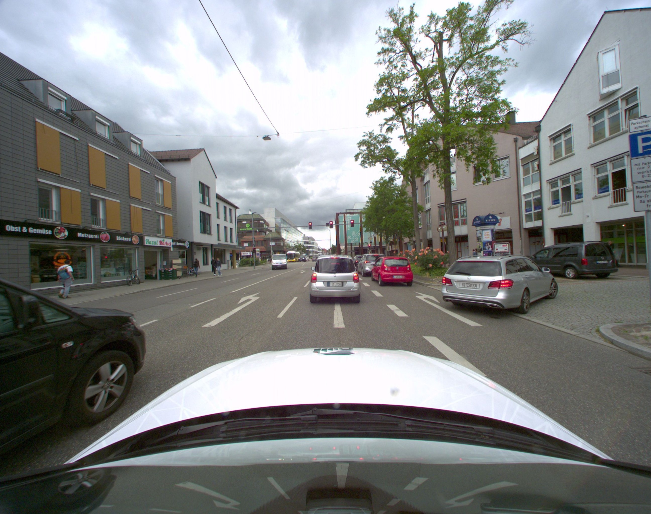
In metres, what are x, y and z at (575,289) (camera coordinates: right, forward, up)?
(9.60, 9.53, -1.32)

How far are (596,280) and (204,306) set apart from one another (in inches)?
664

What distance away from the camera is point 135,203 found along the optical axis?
17215 mm

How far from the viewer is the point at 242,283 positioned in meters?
14.6

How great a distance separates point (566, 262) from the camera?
1260 centimetres

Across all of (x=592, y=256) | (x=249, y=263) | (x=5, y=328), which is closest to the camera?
(x=5, y=328)

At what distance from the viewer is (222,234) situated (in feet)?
120

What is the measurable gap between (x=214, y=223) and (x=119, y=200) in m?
13.1

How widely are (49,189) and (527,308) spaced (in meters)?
20.5

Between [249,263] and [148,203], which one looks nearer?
[148,203]

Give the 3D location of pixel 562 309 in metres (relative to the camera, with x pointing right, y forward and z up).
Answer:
(6.17, 6.48, -1.41)

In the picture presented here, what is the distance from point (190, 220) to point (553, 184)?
32.4m

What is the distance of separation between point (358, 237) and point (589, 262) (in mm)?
54392

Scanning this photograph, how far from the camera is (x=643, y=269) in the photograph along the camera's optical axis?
13.6m

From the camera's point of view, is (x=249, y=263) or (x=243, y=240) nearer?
(x=249, y=263)

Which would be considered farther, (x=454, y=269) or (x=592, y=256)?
(x=592, y=256)

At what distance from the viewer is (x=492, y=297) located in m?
5.82

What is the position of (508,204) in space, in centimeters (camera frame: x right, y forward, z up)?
(1793, 2444, 505)

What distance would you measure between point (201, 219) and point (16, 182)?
1561 centimetres

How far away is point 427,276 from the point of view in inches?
541

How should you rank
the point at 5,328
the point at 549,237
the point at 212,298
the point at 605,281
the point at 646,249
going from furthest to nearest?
1. the point at 549,237
2. the point at 646,249
3. the point at 605,281
4. the point at 212,298
5. the point at 5,328

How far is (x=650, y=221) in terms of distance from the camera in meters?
13.4

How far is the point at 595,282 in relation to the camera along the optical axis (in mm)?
10755
